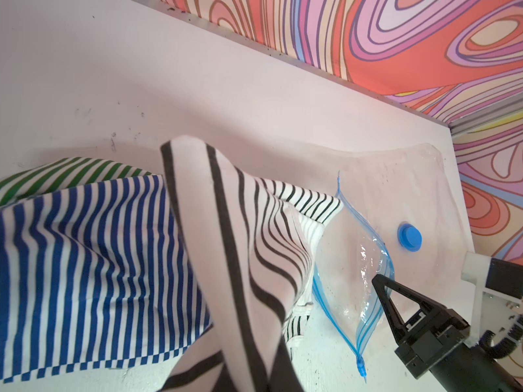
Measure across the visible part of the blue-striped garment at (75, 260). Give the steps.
True size ≈ 14.1 cm
Opposite edges: (65, 189), (92, 368)
Size in pixels = sqrt((92 - 65)^2 + (368 - 189)^2) = 181 px
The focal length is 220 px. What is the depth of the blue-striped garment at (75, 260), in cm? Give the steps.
Depth = focal length * true size / size in pixels = 220 * 14.1 / 181 = 17.1 cm
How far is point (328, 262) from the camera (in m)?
0.36
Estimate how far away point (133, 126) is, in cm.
28.1
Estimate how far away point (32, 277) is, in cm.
15.1
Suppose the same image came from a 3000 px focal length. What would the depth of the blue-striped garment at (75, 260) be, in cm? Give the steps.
Depth = focal length * true size / size in pixels = 3000 * 14.1 / 181 = 233.7 cm
